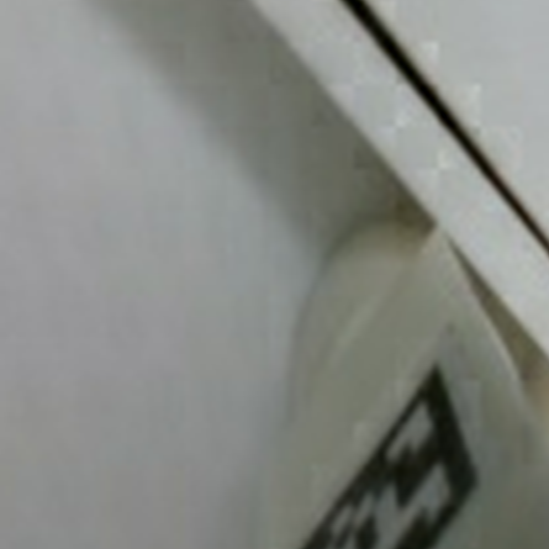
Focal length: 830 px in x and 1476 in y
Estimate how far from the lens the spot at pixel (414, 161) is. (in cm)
11.0 centimeters

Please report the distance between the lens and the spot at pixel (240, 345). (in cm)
14.0 centimeters

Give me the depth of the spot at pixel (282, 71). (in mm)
134 millimeters

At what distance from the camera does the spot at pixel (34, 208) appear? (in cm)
13.7 centimeters

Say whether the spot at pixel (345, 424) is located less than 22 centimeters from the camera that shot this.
yes

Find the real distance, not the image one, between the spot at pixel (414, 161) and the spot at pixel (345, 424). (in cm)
2.3 centimeters

